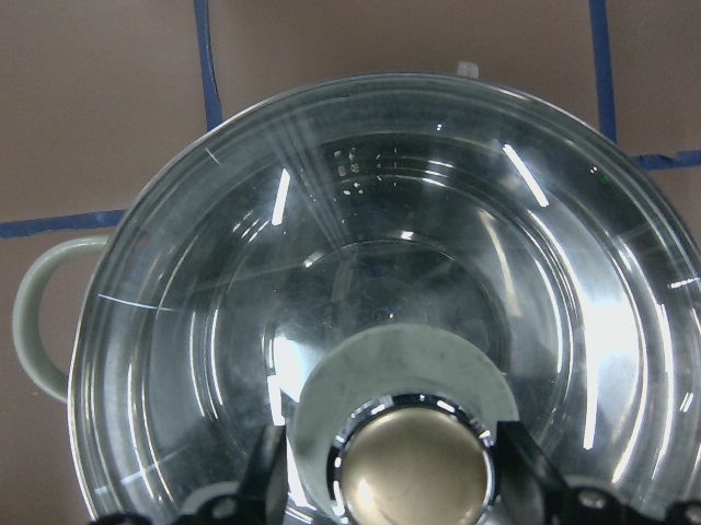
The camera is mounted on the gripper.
the point at (x=164, y=265) vs the point at (x=234, y=25) farther:
The point at (x=234, y=25)
the point at (x=161, y=187) camera distance:
7 inches
the point at (x=680, y=69) depth from viewpoint:
12 inches
